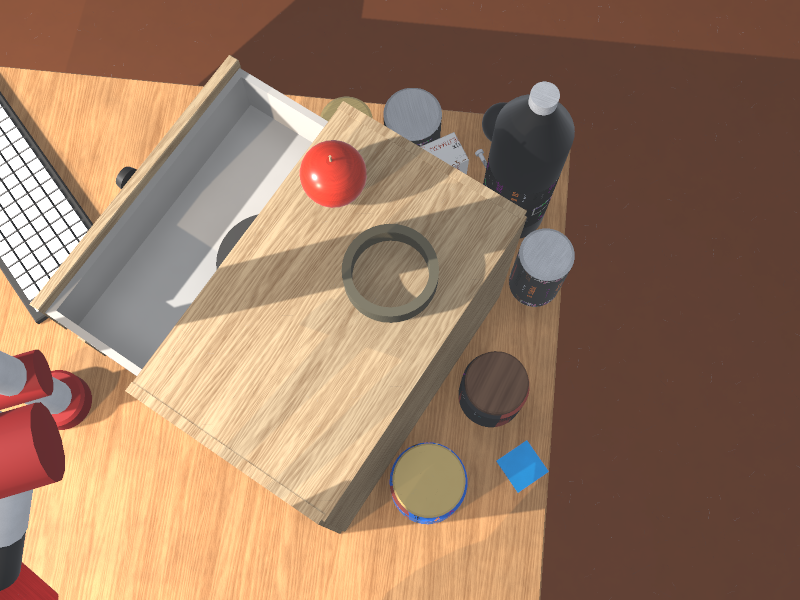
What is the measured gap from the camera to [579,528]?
77.64 inches

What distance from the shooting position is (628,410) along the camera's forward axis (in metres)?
2.043

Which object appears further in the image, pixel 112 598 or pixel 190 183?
pixel 112 598

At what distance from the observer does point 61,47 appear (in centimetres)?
231.0

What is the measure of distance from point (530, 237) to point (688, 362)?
44.41 inches

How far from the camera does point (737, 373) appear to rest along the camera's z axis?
6.772ft

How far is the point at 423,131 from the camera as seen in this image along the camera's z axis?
1138mm

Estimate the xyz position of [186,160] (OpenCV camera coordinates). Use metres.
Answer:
(-0.232, -0.152, 0.988)

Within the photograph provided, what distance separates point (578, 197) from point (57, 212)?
1.323 metres

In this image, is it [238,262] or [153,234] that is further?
[153,234]

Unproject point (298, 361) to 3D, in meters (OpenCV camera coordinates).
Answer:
(-0.098, 0.059, 0.875)

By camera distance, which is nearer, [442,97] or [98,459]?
[98,459]

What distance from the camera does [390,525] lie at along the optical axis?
3.649 ft

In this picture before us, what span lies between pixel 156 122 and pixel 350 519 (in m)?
0.609

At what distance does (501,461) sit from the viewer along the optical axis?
3.705 ft

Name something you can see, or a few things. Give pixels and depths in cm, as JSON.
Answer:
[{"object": "can", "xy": [541, 267], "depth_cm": 107.5}, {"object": "bottle", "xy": [530, 151], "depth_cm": 97.7}]

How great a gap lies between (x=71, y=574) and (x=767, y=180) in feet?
5.901

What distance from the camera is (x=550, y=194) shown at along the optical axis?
110.5 centimetres
